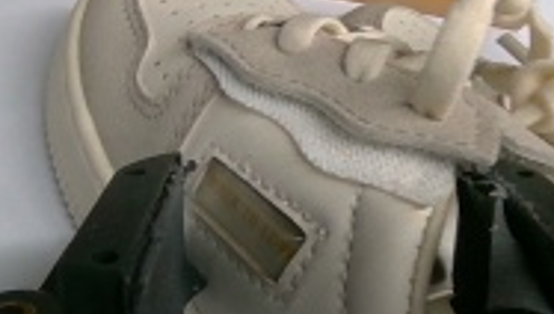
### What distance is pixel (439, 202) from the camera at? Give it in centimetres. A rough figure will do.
9 cm

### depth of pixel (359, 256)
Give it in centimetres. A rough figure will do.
9 cm

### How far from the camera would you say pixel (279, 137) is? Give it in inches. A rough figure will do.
4 in

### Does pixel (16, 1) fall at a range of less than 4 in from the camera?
no

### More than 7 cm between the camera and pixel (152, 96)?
yes

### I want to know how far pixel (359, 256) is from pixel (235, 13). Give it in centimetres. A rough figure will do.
8 cm

